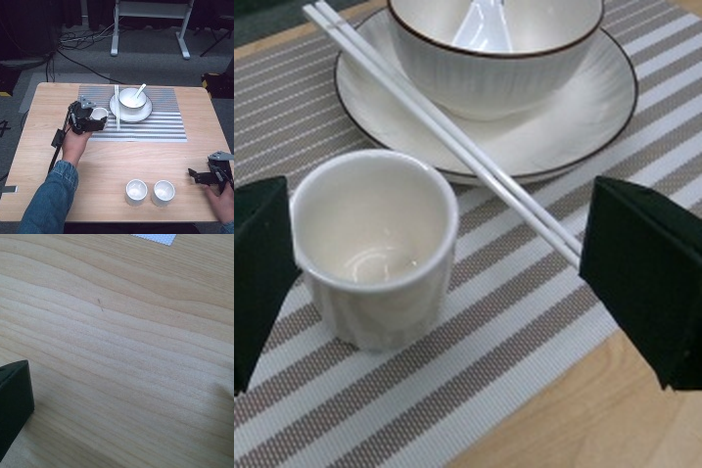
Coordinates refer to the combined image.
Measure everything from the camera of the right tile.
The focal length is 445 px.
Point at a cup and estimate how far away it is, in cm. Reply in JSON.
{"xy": [373, 246], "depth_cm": 23.0}
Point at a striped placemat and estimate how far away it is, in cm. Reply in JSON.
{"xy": [641, 152], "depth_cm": 27.3}
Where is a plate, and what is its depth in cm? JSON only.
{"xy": [580, 109], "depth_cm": 27.8}
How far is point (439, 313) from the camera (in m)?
0.207
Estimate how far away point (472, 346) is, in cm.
20.5
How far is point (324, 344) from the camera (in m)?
0.206
